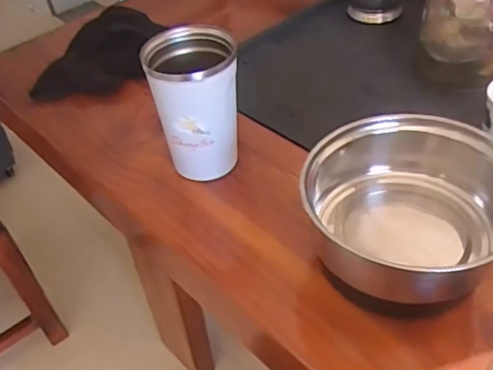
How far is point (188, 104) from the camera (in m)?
0.460
